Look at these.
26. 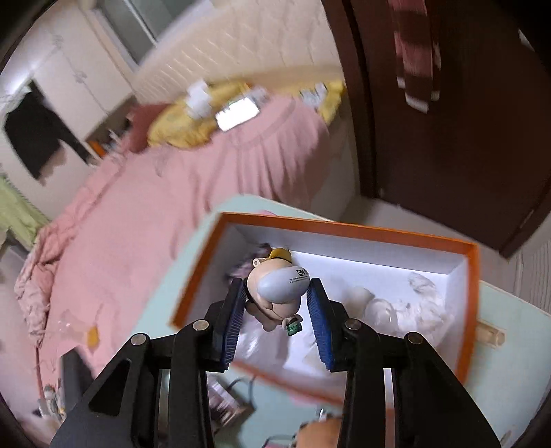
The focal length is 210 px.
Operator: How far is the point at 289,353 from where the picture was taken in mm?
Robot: 173 millimetres
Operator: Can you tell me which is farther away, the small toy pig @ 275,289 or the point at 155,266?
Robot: The point at 155,266
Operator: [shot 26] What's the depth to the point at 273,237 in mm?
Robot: 209 millimetres
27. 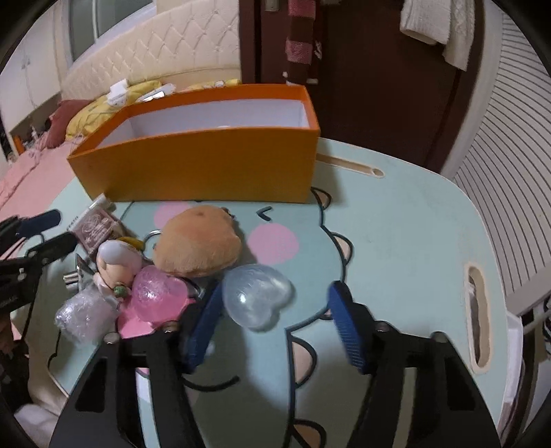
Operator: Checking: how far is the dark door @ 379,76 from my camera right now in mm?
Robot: 456 millimetres
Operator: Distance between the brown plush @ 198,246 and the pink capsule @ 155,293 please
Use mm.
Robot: 40 millimetres
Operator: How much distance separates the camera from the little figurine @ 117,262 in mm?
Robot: 102 millimetres
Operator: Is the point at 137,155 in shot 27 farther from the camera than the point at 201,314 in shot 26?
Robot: No
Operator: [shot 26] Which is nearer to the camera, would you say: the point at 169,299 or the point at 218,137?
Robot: The point at 169,299
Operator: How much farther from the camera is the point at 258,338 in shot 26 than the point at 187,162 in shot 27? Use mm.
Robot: 51 millimetres
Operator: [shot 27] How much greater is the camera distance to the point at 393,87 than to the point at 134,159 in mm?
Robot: 331 millimetres
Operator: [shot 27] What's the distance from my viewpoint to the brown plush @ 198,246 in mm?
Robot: 108 millimetres
